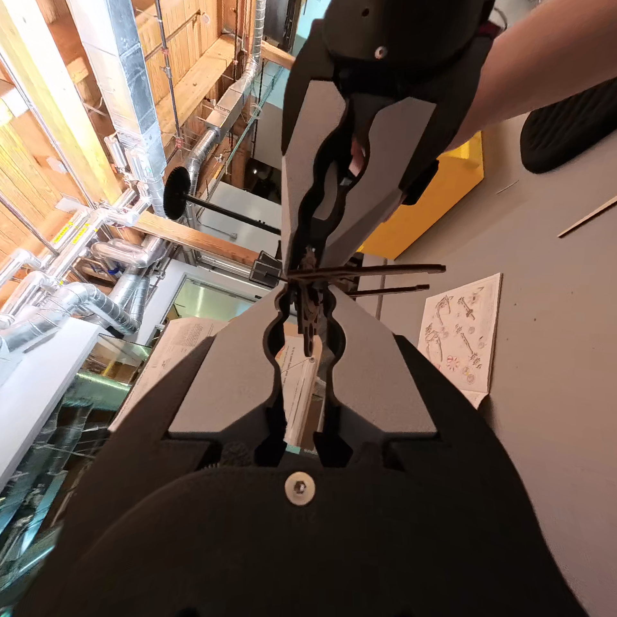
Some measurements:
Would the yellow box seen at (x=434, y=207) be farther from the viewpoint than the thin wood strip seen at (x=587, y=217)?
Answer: Yep.
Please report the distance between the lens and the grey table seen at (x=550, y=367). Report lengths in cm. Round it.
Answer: 24 cm.
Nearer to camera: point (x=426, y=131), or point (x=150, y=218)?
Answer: Point (x=426, y=131).
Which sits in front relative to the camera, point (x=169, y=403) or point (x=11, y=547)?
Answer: Point (x=169, y=403).
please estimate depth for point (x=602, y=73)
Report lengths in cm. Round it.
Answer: 18 cm.
